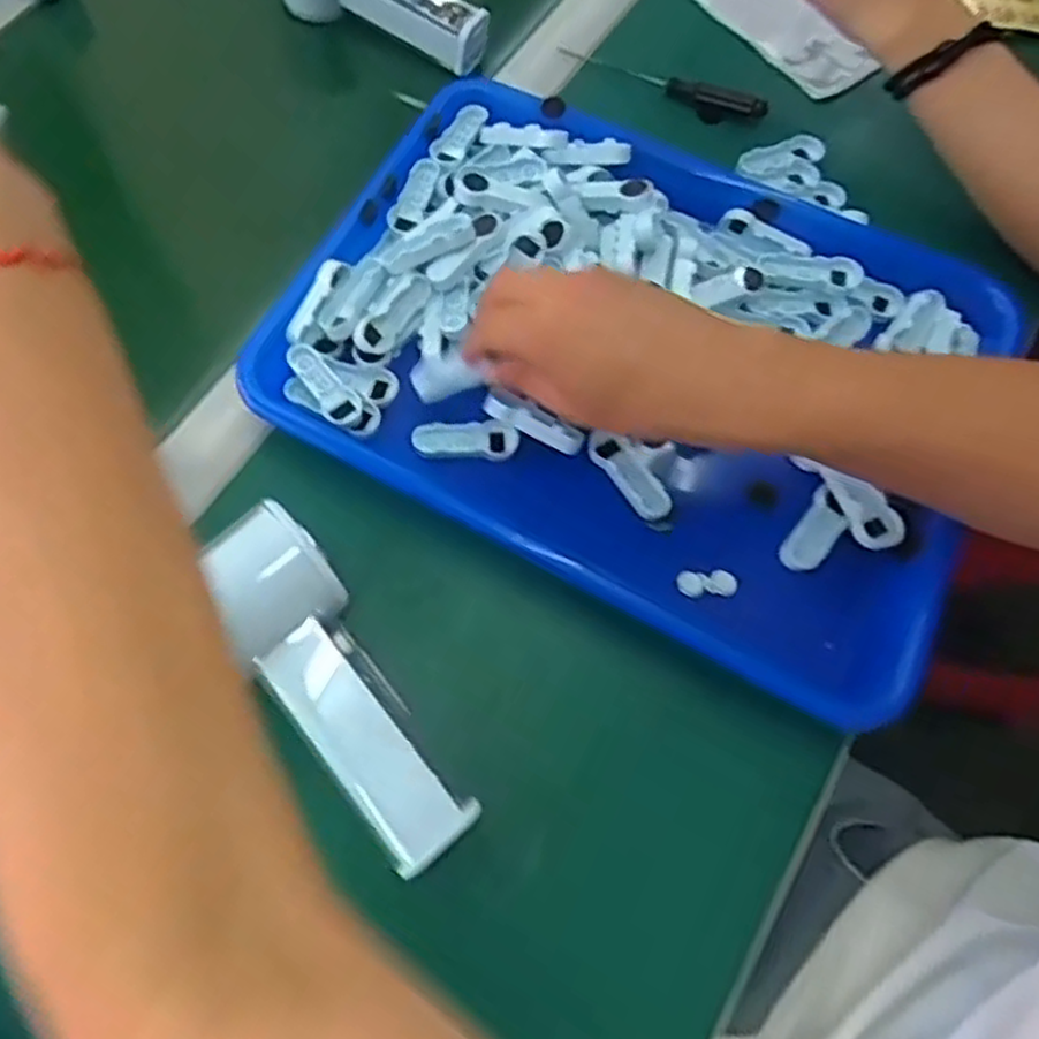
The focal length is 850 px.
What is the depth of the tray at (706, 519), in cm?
43.5
